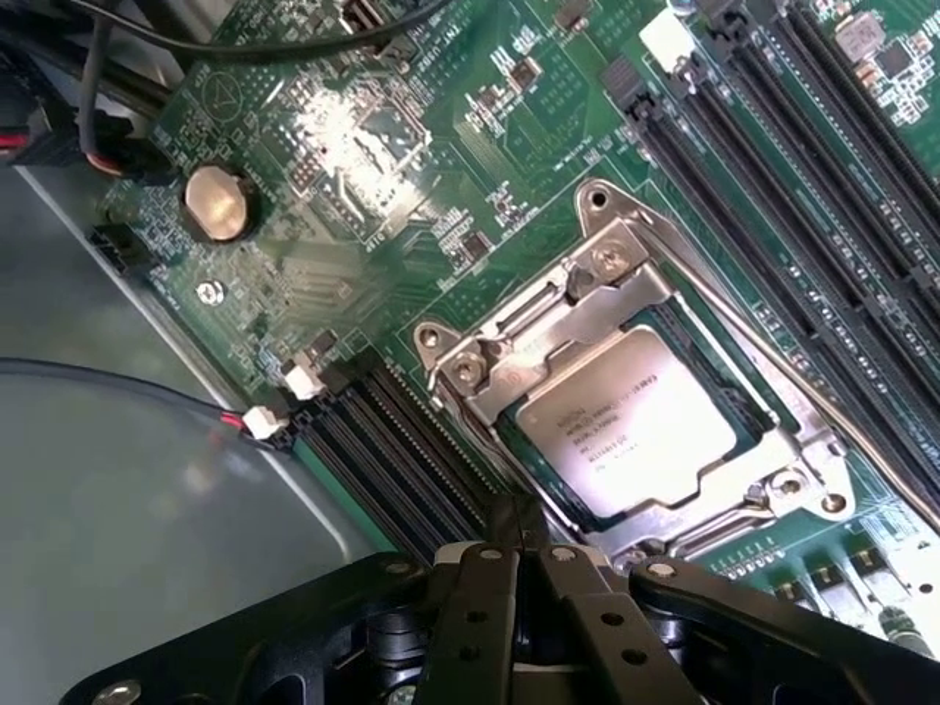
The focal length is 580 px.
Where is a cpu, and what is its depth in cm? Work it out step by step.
Position in the image: (626, 420)
Endpoints: (565, 482), (693, 376)
Span in pixels = √((693 - 565)² + (482 - 376)²) = 166 px
True span ≈ 4.3 cm
Depth = focal length · true span / span in pixels = 580 · 4.3 / 166 = 15.0 cm
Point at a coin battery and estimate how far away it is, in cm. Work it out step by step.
Position in the image: (219, 201)
Endpoints: (195, 172), (242, 231)
Span in pixels = √((242 - 195)² + (231 - 172)²) = 75 px
True span ≈ 2.1 cm
Depth = focal length · true span / span in pixels = 580 · 2.1 / 75 = 16.2 cm
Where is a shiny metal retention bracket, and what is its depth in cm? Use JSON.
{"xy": [588, 278], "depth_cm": 13.9}
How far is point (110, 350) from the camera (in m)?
0.160
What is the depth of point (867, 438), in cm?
13.3
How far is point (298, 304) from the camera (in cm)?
16.8
